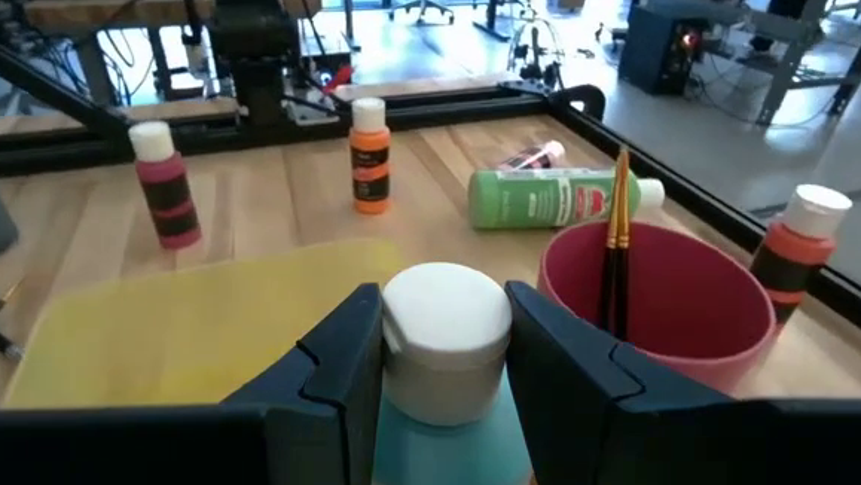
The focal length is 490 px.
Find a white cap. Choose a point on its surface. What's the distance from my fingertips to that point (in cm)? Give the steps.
Where the fingertips would meet: at (453, 307), depth ≈ 10.9 cm
White cap: at (817, 207), depth ≈ 27.2 cm
Forward = object depth - fingertip depth = 27.2 - 10.9 = 16.3 cm
Right of the fingertips ≈ 22.3 cm
Down from the fingertips ≈ -2.8 cm
Total distance = sqrt(forward^2 + right^2 + down^2) = sqrt(16.3^2 + 22.3^2 + (-2.8)^2) = 27.8 cm
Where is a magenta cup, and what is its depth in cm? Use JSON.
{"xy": [701, 319], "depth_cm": 18.6}
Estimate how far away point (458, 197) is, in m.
0.464
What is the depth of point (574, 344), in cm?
7.6
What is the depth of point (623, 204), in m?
0.195
